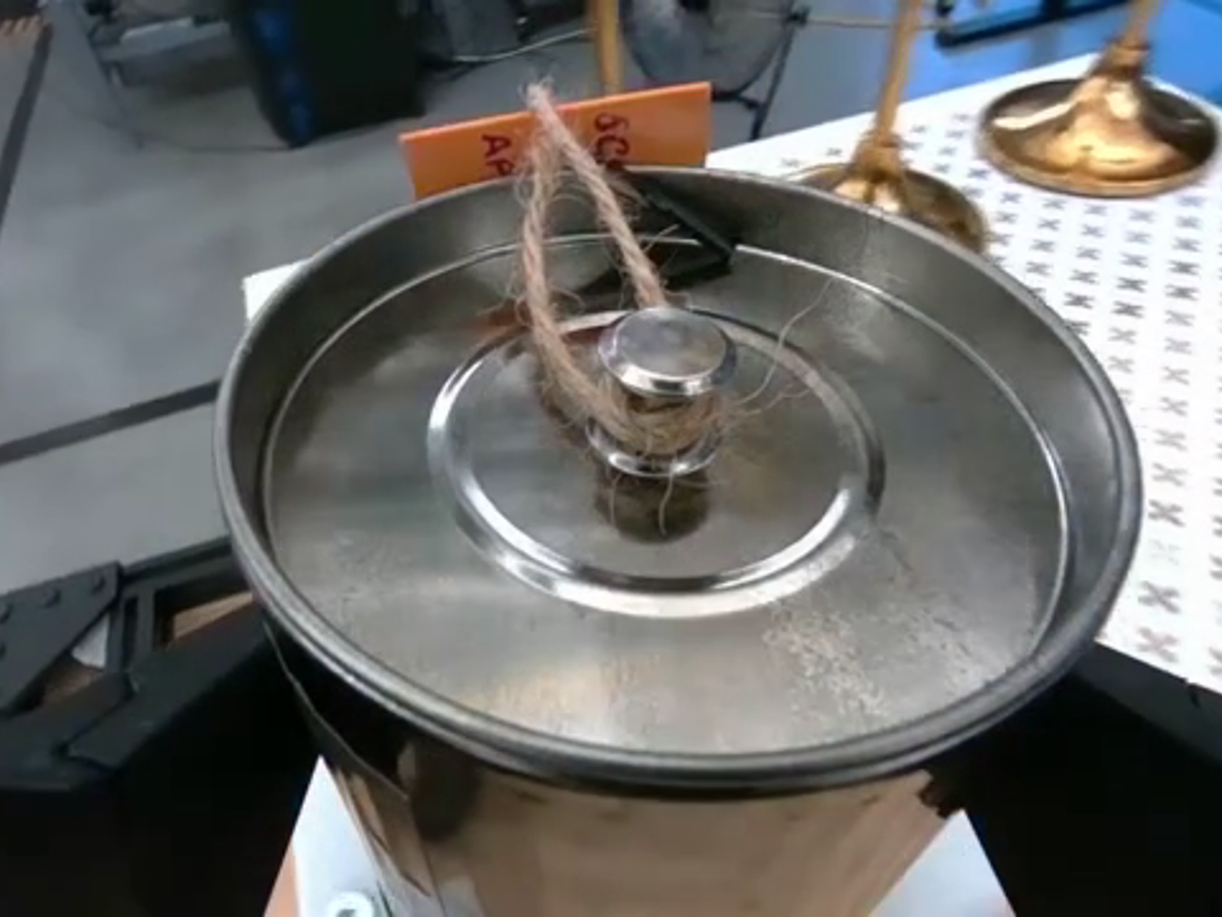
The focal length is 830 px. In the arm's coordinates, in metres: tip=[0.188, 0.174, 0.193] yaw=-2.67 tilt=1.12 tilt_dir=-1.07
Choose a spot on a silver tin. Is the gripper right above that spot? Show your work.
Silver tin: at (670, 520)
Spot straight below the gripper: (620, 611)
Offset right in the image ≈ 0.005 m
Offset up in the image ≈ -0.004 m
Image right, in the arm's axes = (cos(yaw), sin(yaw)) = (cos(-2.67), sin(-2.67)) = (-0.891, -0.454)
Image up, in the arm's axes = (-sin(yaw), cos(yaw)) = (0.454, -0.891)
Move = offset right * image right + offset up * image up = 0.005 * (-0.891, -0.454) + (-0.004) * (0.454, -0.891) = (-0.006, 0.001) m
Goal = tip + move = (0.188, 0.174) + (-0.006, 0.001) = (0.182, 0.175) m
Distance to move = sqrt((-0.006)^2 + 0.001^2) = 0.006 m
Lined up (within 0.02 m)? 0.006 < 0.02, so yes
